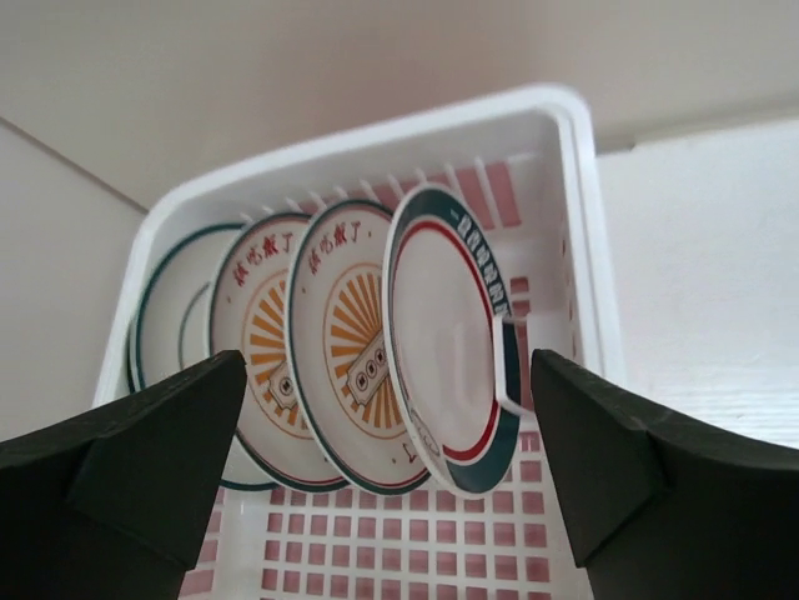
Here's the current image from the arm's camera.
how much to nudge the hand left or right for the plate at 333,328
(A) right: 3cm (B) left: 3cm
B
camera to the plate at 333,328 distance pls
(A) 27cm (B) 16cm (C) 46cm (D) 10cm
A
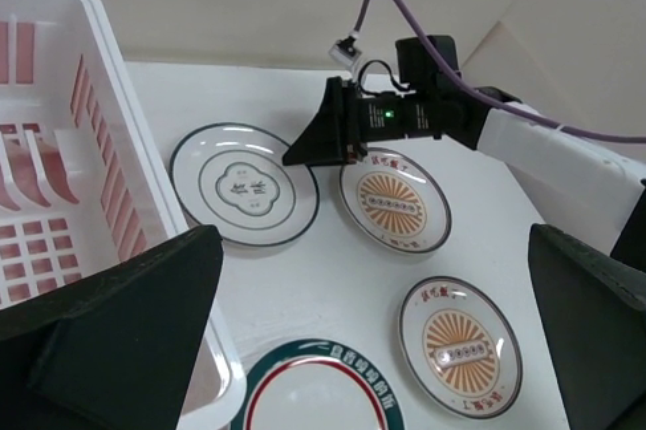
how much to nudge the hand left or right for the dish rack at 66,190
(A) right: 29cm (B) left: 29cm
B
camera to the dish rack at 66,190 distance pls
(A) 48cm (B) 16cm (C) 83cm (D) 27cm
A
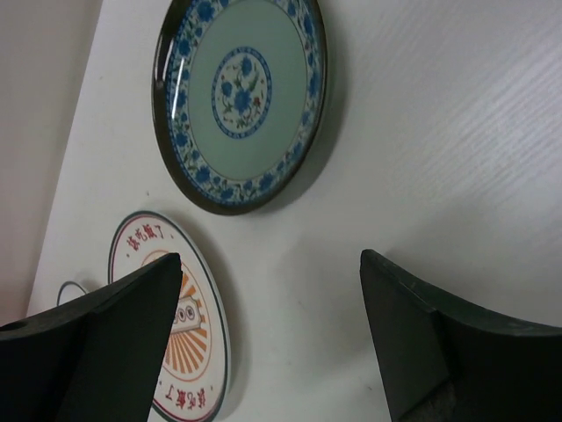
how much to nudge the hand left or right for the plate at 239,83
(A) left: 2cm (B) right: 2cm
A
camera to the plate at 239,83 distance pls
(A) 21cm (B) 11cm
A
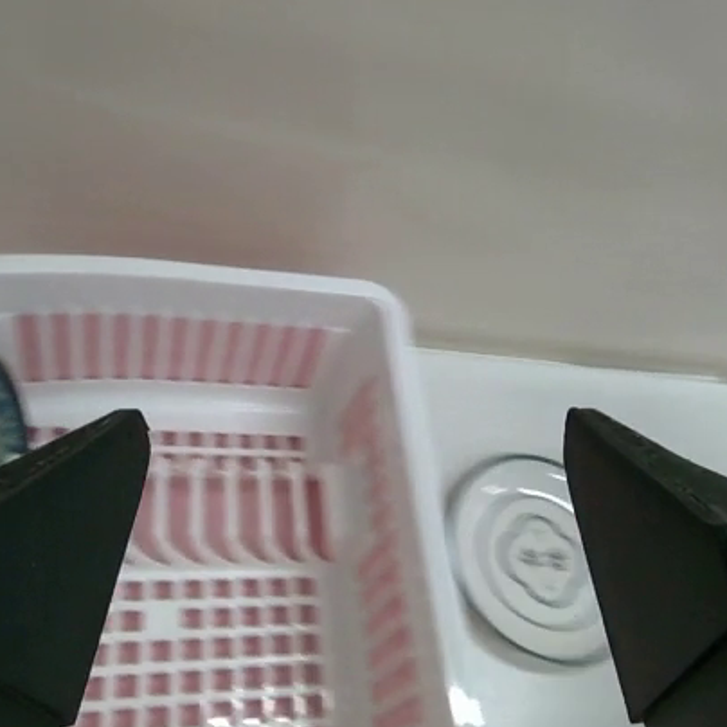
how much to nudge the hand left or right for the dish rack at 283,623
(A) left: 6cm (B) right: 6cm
A
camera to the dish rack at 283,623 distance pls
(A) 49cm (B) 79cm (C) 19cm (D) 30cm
A
